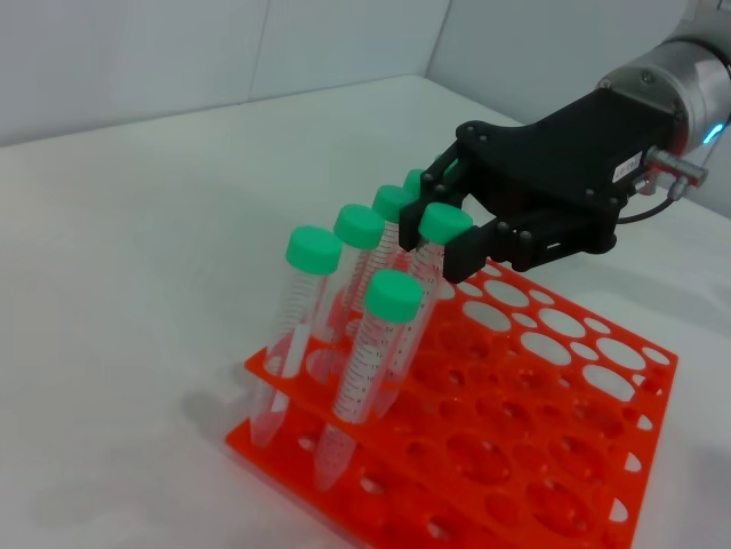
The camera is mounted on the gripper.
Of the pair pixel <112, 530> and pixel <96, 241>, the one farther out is pixel <96, 241>.
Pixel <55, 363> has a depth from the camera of 13.4 inches.
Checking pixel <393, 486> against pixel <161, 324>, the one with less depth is pixel <393, 486>.
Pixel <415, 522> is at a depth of 12.2 inches.
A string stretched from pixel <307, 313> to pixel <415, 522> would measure 4.2 inches.
